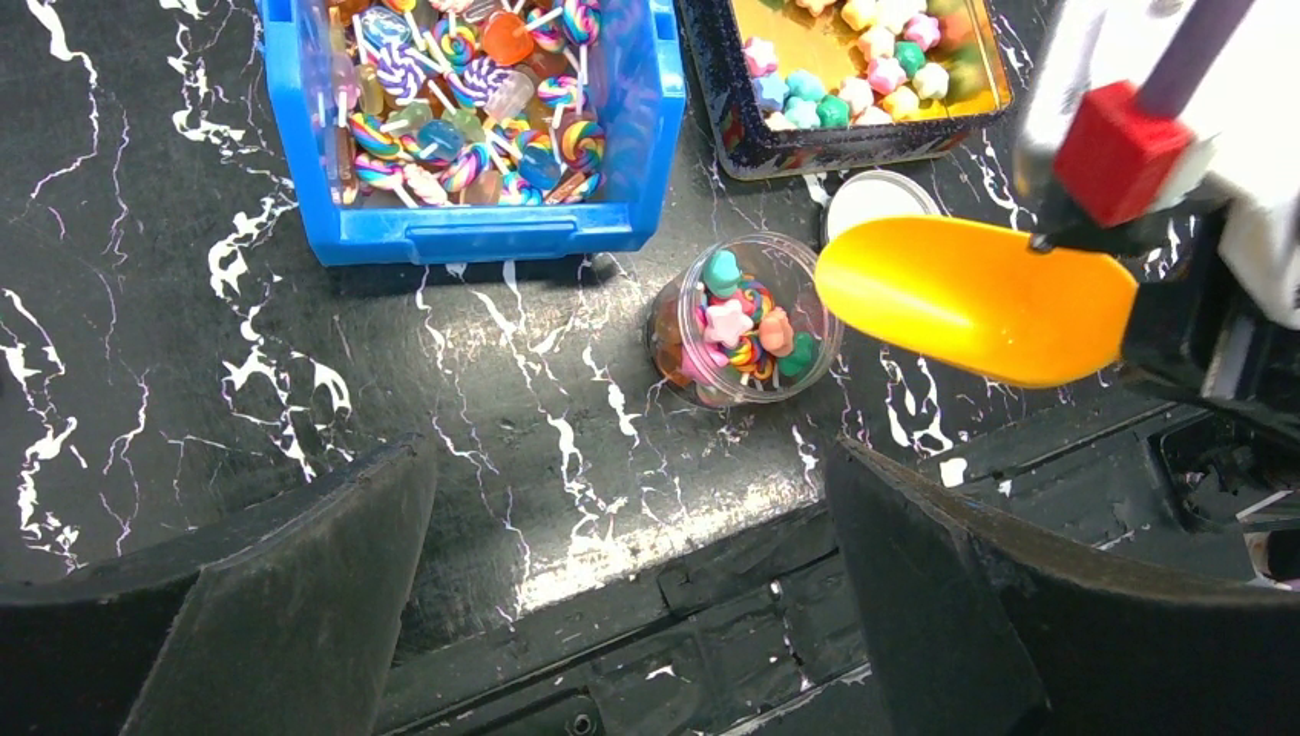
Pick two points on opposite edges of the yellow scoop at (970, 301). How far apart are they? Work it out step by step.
True span ~ 5.7 cm
Edges: (953, 363), (991, 226)
Span in the image = sqrt((991 - 953)**2 + (363 - 226)**2) = 142 px
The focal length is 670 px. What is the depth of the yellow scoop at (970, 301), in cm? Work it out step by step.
Distance from the camera = focal length * true span / span in the image = 670 * 5.7 / 142 = 26.9 cm
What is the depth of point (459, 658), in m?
0.319
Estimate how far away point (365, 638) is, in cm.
11.3
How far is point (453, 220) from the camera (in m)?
0.288
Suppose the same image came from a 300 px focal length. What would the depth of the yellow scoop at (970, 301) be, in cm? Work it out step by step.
Distance from the camera = focal length * true span / span in the image = 300 * 5.7 / 142 = 12.0 cm
